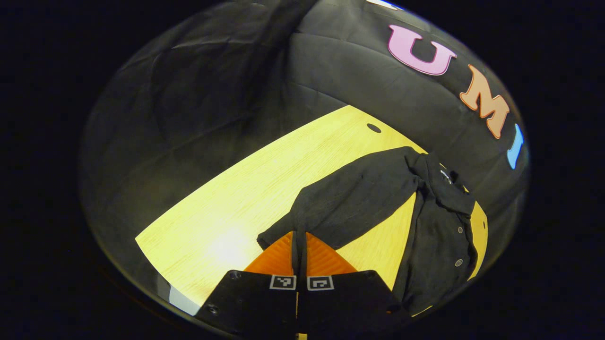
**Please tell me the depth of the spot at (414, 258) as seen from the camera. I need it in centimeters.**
13.9 cm

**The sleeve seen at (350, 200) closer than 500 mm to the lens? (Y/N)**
Y

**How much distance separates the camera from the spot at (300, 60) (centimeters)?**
56.6 cm

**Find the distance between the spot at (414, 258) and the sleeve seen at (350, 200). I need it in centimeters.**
15.2 cm

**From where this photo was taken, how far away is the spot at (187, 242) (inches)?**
4.3 in

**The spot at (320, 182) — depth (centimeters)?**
21.3 cm

